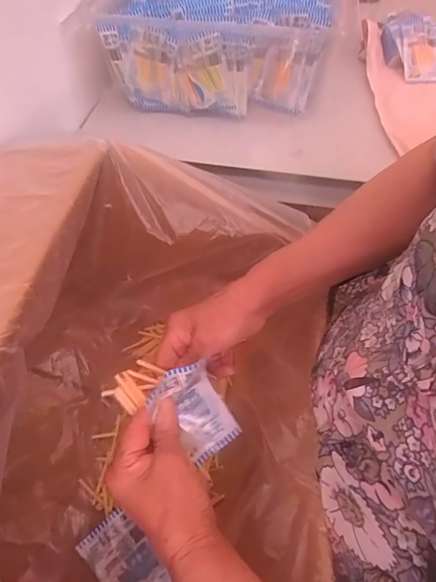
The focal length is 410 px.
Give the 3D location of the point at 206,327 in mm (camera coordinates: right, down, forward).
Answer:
(-10, 31, 363)

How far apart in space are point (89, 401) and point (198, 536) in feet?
0.85

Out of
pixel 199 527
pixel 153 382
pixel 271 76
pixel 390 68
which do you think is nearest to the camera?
pixel 199 527

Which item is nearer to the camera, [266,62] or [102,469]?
[102,469]

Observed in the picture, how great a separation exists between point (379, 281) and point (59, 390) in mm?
401

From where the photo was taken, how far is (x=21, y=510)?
42.2 centimetres

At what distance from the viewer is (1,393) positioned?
0.25 m

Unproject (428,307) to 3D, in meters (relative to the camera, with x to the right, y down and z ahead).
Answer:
(0.126, 0.009, 0.244)

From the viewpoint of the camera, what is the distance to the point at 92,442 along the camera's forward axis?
497 mm

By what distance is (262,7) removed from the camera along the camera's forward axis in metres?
0.59

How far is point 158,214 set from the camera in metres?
0.39

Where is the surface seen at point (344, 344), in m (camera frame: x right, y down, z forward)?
(0.103, 0.043, 0.334)

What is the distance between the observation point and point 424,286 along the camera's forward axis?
0.25 meters

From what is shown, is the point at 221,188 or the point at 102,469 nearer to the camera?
the point at 221,188

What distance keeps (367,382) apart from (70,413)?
0.36 meters

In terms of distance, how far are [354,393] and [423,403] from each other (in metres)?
0.04

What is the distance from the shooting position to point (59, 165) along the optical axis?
35.2 centimetres

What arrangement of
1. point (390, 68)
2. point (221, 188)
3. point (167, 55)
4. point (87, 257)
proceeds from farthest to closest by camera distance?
point (390, 68) > point (167, 55) > point (87, 257) > point (221, 188)

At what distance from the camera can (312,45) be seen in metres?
0.57

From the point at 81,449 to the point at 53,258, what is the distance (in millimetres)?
280

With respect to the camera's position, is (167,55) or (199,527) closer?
(199,527)

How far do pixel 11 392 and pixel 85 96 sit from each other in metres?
0.52

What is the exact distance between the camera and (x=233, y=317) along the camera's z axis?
36.1 cm
